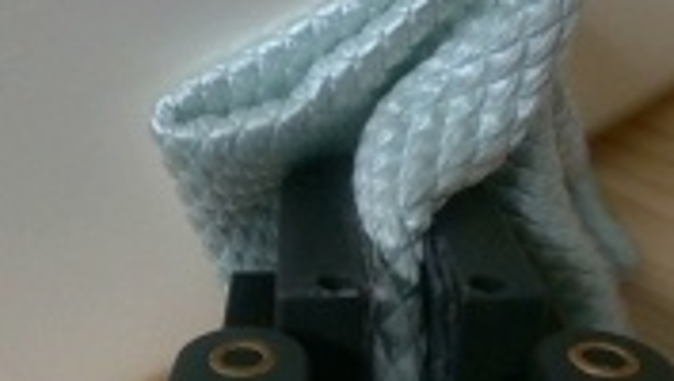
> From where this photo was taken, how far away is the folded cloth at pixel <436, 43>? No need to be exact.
4in
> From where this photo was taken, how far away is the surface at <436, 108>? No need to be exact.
4in
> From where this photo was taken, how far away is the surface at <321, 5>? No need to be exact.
4in
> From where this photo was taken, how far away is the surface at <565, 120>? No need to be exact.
4in
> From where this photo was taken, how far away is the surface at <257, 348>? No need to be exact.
3in
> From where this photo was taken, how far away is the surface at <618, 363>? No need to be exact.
3in
